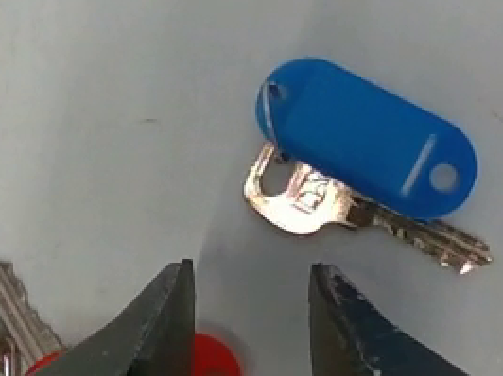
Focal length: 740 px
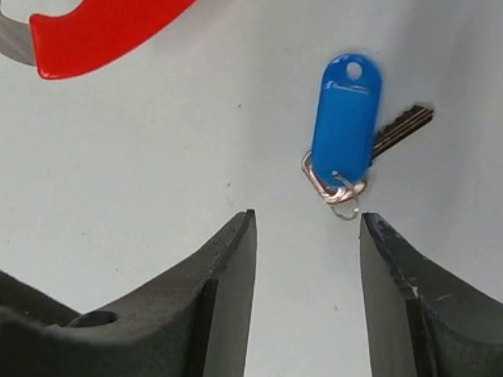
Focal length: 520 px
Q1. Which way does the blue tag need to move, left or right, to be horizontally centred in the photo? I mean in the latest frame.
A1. left

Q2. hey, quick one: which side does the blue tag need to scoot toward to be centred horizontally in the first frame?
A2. left

